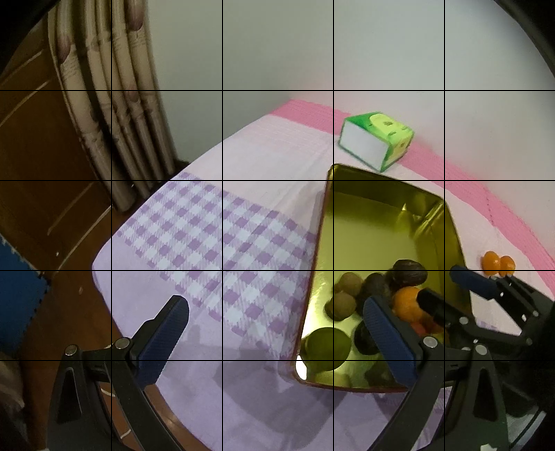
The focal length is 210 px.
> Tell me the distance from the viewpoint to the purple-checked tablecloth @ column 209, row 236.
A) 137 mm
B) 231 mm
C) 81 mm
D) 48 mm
B)
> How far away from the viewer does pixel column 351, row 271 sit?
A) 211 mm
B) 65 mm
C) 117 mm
A)
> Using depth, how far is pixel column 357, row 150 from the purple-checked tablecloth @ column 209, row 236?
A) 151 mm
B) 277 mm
B)
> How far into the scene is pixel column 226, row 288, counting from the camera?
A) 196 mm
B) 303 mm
A)
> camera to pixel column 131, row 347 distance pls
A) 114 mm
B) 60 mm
B)
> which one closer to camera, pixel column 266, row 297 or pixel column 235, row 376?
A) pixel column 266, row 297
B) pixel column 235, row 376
B)
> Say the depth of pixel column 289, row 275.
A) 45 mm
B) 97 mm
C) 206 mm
C)
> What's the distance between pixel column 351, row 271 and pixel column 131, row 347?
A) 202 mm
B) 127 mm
A)
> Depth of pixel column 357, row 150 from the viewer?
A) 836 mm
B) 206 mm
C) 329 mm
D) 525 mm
C)
